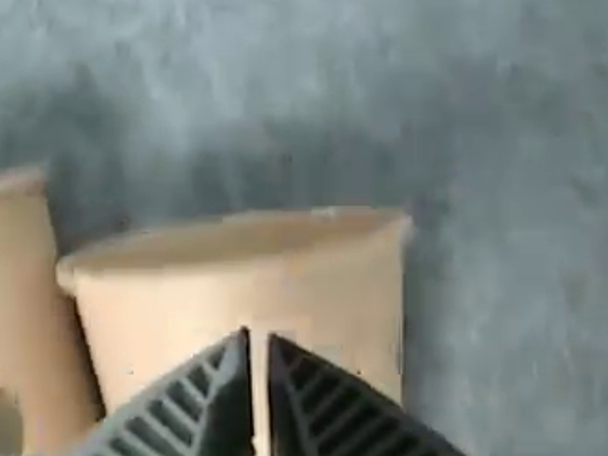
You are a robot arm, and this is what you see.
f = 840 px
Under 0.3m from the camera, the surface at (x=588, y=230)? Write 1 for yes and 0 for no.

1

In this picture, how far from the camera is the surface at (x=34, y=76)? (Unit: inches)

8.1

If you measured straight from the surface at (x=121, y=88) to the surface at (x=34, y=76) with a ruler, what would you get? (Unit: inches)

0.8

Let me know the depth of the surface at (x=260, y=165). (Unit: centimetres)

20.6

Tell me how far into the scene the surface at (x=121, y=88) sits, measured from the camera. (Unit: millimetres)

205

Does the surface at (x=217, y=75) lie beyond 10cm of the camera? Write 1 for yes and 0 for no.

1

